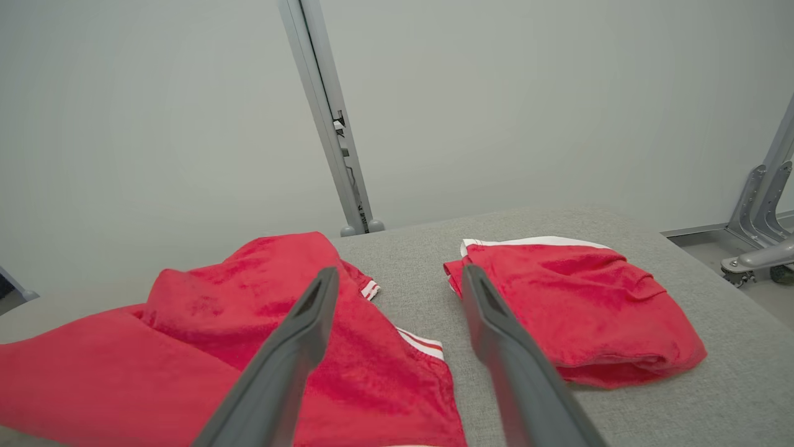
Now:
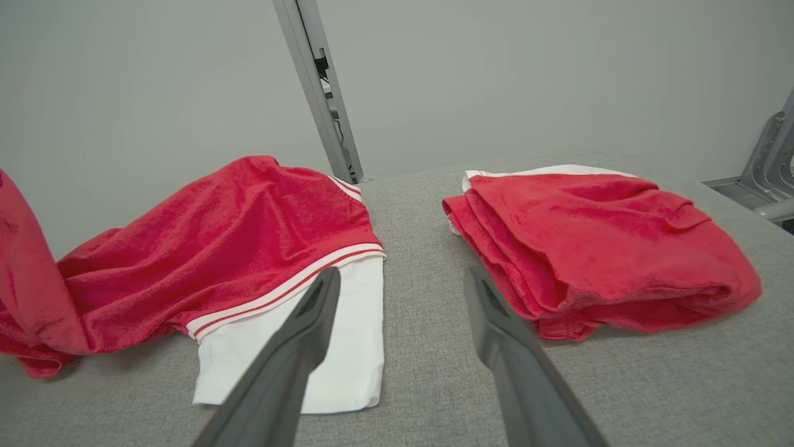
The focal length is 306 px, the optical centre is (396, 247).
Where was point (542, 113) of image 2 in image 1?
[537, 166]
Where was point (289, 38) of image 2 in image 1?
[311, 101]
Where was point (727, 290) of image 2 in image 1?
[664, 359]
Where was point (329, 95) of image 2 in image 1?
[344, 148]
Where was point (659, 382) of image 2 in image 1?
[614, 431]
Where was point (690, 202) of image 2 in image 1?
[649, 275]
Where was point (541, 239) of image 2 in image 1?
[521, 309]
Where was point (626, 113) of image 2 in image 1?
[616, 166]
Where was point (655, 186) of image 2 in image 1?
[623, 257]
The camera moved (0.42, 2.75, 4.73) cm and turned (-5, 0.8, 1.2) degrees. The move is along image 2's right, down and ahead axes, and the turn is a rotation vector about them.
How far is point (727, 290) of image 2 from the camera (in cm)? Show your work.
Same point in image 1: (664, 359)
Lens distortion: too large to triangulate
Depth by eye ≈ 13.7 cm
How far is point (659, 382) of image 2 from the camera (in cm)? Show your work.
Same point in image 1: (614, 431)
Lens distortion: too large to triangulate
Depth by eye ≈ 14.6 cm
